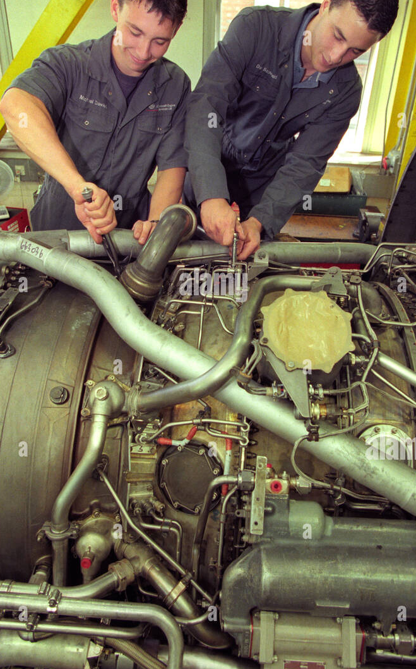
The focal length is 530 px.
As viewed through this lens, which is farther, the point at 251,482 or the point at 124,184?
the point at 124,184

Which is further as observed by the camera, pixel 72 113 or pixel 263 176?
pixel 263 176

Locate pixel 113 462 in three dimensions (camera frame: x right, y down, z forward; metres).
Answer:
(-0.32, 0.43, 1.81)

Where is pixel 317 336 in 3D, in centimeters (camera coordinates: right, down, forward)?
(33, 0, 161)

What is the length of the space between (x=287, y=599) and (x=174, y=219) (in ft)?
4.09

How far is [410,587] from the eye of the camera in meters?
1.56

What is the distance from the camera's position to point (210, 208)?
6.81 ft

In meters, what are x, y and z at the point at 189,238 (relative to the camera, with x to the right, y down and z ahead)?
(-0.07, -0.37, 2.07)

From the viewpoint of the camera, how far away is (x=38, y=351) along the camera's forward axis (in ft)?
6.18

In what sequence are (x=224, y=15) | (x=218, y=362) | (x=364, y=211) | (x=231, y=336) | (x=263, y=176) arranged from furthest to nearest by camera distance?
1. (x=224, y=15)
2. (x=364, y=211)
3. (x=263, y=176)
4. (x=231, y=336)
5. (x=218, y=362)

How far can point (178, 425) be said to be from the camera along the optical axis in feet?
5.69

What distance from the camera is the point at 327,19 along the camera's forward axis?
2.17 metres

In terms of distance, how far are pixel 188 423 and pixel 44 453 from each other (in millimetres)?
489

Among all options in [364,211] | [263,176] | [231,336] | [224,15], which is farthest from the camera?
[224,15]

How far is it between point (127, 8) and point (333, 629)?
2.25m

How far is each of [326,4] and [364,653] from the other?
8.07 feet

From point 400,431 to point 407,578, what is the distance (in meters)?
0.42

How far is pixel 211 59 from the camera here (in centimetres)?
249

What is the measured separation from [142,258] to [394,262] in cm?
113

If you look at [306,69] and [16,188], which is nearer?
[306,69]

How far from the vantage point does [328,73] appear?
8.27 ft

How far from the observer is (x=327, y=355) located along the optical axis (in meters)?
1.59

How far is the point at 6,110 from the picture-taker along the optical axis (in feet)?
6.86
